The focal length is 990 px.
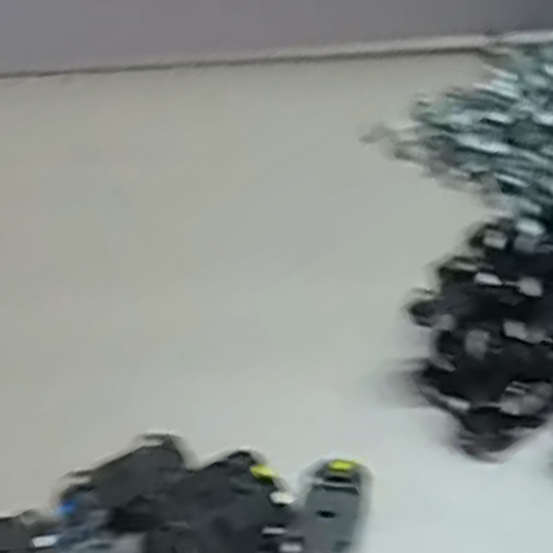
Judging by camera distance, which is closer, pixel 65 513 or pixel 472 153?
pixel 65 513

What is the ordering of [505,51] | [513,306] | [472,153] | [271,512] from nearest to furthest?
1. [271,512]
2. [513,306]
3. [472,153]
4. [505,51]

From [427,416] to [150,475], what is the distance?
0.146 m

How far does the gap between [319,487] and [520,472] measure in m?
0.105

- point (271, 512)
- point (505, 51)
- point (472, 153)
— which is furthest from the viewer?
point (505, 51)

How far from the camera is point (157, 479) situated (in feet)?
1.581

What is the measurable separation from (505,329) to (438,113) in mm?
231

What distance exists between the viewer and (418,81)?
2.397 ft

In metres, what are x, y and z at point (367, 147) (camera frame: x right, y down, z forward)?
(0.063, -0.086, 0.685)

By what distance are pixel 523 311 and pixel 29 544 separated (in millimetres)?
266

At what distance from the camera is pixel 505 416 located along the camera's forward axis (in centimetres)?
48.7

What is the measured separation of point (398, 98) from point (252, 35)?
0.350 metres

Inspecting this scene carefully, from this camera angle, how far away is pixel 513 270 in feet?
1.701

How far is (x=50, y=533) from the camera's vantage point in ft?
1.526

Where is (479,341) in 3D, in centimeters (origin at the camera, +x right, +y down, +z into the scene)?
(10.2, 3.2, 49.3)

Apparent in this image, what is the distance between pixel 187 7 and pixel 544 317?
2.258 feet

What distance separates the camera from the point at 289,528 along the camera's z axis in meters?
0.453

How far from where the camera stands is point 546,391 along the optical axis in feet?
1.602

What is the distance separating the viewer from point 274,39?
993 millimetres

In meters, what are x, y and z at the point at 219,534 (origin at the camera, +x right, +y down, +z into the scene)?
(-0.026, 0.117, 0.448)

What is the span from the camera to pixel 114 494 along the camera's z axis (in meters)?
0.482

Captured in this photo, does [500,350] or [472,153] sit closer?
[500,350]

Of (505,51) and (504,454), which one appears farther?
(505,51)
